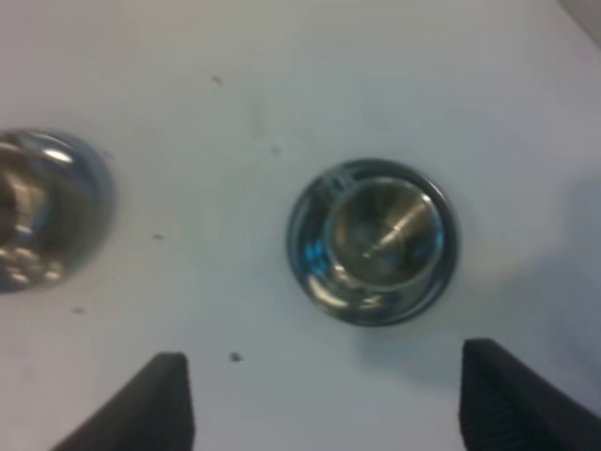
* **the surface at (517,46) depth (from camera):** 14.5 in
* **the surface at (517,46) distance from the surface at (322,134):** 5.4 in
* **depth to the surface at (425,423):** 12.7 in
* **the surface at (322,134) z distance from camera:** 14.1 in
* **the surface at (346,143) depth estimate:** 14.0 in
